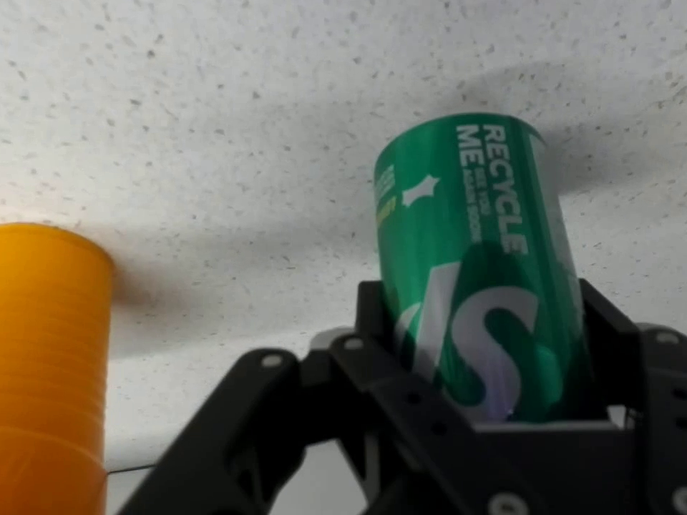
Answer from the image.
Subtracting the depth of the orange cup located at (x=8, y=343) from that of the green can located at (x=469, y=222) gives -5.0 cm.
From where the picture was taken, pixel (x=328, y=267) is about 26.2 cm away.
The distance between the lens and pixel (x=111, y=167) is 19.8 cm.
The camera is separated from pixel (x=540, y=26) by 16.2 cm.
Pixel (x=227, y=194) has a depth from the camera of 21.4 cm.
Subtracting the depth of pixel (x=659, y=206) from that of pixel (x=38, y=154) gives -5.1 cm.
